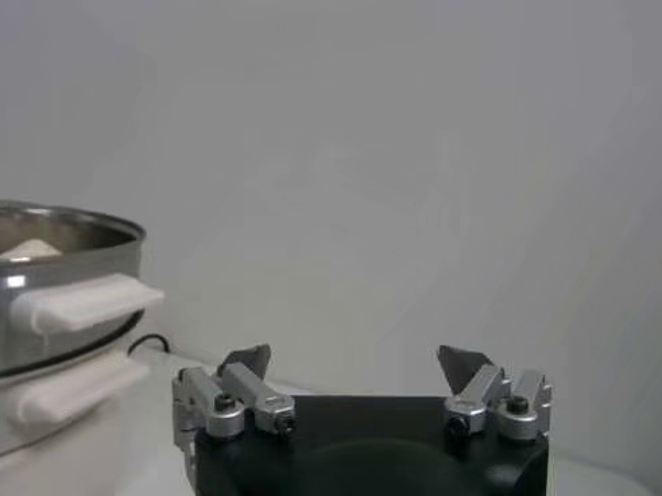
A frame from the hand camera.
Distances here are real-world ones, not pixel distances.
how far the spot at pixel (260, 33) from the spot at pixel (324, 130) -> 15 centimetres
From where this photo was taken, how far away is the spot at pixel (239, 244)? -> 60 centimetres
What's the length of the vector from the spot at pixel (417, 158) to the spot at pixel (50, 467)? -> 44 centimetres
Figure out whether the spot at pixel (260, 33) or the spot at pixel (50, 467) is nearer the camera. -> the spot at pixel (50, 467)
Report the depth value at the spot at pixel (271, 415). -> 14 centimetres
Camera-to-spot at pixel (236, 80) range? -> 58 centimetres
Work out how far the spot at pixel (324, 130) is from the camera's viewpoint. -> 55 centimetres
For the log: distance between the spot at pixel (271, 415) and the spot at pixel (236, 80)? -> 53 centimetres
